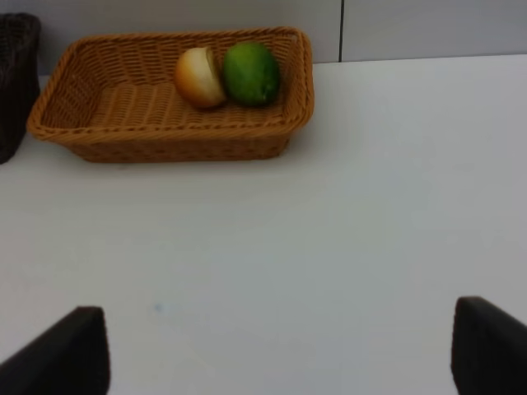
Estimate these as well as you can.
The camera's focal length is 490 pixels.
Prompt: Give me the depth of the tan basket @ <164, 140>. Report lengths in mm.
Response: 463 mm

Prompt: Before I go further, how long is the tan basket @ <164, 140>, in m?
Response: 0.278 m

